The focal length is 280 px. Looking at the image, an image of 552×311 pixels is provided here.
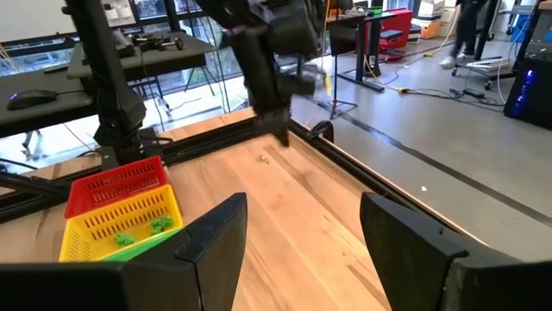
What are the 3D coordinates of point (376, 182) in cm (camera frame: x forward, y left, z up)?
(49.7, -16.9, -4.9)

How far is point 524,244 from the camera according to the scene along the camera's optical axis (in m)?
1.374

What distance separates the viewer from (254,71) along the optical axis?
1.418 feet

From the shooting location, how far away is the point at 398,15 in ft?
11.947

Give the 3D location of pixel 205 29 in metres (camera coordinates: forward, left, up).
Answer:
(3.191, 0.872, 1.440)

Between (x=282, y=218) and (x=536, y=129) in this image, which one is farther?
(x=536, y=129)

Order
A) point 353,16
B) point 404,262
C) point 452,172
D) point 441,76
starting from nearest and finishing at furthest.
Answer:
1. point 404,262
2. point 452,172
3. point 353,16
4. point 441,76

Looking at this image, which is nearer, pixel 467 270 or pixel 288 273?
pixel 467 270

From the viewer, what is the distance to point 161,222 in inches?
18.08

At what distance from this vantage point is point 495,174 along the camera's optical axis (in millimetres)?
1833

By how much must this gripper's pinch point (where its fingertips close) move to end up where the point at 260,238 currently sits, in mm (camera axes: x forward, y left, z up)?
(320, 42, -109)

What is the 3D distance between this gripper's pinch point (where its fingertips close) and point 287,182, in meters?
0.430

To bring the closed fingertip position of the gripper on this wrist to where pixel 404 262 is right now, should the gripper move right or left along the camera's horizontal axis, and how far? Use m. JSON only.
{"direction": "right", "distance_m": 0.023}

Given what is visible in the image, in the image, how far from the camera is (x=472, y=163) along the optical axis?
1.951 m

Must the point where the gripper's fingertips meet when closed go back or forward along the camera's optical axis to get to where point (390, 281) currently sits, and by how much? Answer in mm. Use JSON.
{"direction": "back", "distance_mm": 26}

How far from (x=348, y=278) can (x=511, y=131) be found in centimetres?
262.8

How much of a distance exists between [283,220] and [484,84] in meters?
3.617

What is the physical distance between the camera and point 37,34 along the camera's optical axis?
7.584ft

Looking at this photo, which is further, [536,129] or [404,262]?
[536,129]

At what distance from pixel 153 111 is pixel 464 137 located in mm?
3019

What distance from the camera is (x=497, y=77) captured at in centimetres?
309.4

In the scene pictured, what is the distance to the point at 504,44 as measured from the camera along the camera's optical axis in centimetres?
388.2

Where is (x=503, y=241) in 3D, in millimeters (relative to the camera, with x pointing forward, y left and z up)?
(1400, -1126, -438)

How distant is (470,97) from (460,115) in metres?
0.492

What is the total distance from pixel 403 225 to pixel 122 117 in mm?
558

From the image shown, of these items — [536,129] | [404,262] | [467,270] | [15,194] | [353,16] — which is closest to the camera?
[467,270]

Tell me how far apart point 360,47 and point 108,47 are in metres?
3.162
